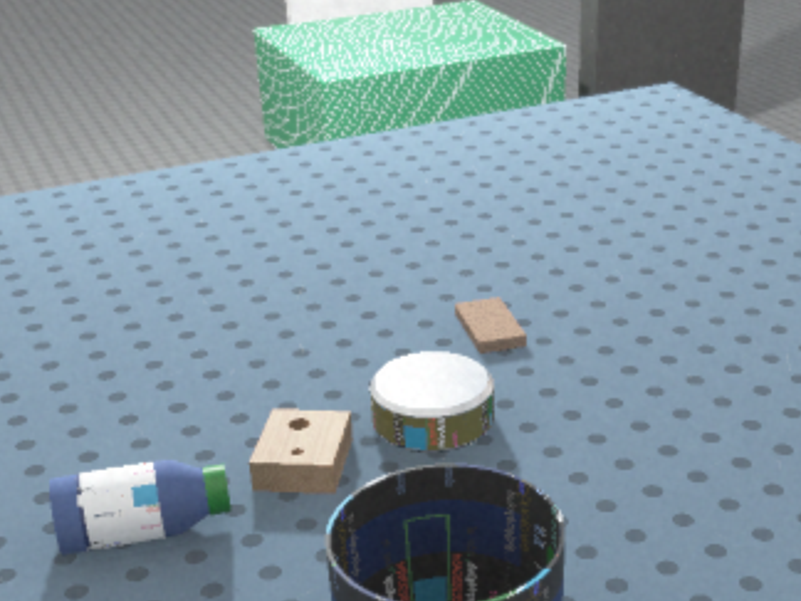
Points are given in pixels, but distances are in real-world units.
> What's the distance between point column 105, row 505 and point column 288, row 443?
about 5 inches
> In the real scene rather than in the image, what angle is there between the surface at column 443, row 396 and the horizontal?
about 2 degrees
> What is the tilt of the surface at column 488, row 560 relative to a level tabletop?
about 89 degrees
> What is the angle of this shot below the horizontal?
about 27 degrees
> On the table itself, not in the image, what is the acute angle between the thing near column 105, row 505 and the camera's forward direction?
about 79 degrees
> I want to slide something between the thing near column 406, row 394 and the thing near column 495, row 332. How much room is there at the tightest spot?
about 2 inches
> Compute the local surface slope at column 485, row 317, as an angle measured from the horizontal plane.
about 0 degrees
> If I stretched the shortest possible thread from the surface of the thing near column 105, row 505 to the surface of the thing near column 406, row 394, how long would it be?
about 5 inches
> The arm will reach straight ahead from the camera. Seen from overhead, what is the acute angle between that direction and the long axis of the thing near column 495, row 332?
about 12 degrees
